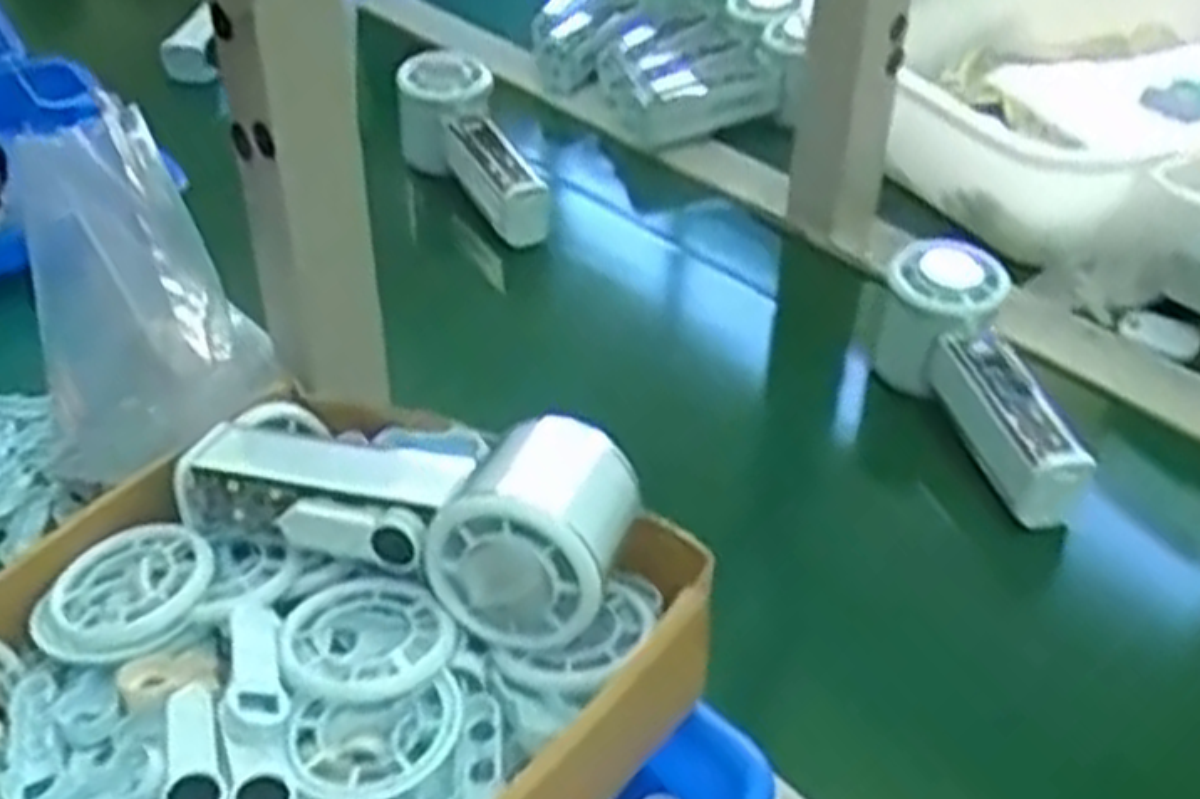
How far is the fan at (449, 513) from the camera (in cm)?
43.3
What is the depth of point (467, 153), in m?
0.76
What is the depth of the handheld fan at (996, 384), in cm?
60.2
